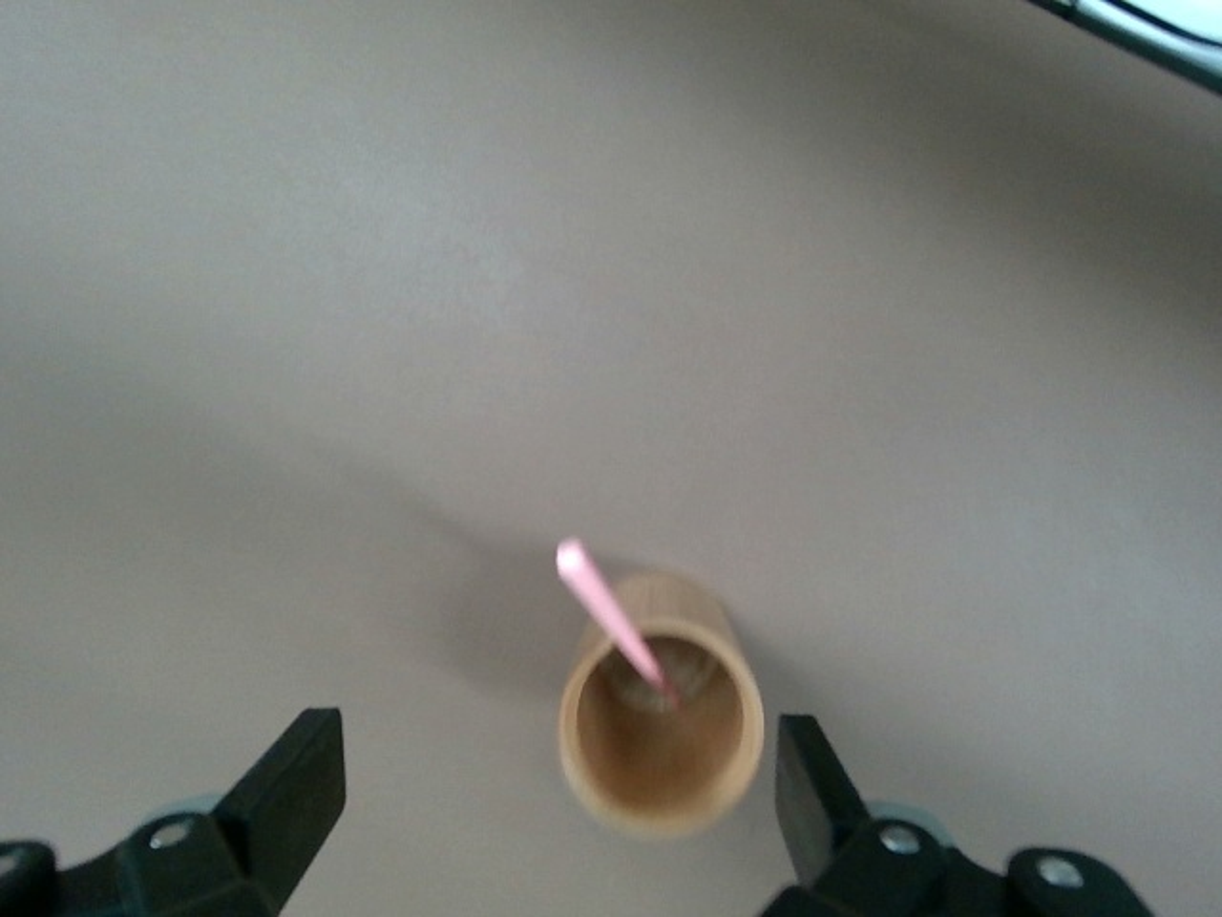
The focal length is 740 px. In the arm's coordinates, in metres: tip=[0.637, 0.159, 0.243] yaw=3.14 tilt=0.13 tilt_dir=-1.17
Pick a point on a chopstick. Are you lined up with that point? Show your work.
Chopstick: at (613, 614)
Where the gripper would land: (615, 570)
Offset right in the picture ≈ 0.006 m
Offset up in the picture ≈ 0.006 m (as if seen from straight overhead; perspective puts the point's pixel below the landing spot)
Picture right, in the arm's axes = (cos(yaw), sin(yaw)) = (cos(3.14), sin(3.14)) = (-1.000, 0.002)
Picture up, in the arm's axes = (-sin(yaw), cos(yaw)) = (-0.002, -1.000)
Move = offset right × picture right + offset up × picture up = 0.006 × (-1.000, 0.002) + 0.006 × (-0.002, -1.000) = (-0.006, -0.006) m
New position = tip + move = (0.637, 0.159) + (-0.006, -0.006) = (0.631, 0.153) m
Distance to move = √((-0.006)² + (-0.006)²) = 0.008 m
Lined up (within 0.02 m)? 0.008 < 0.02, so yes
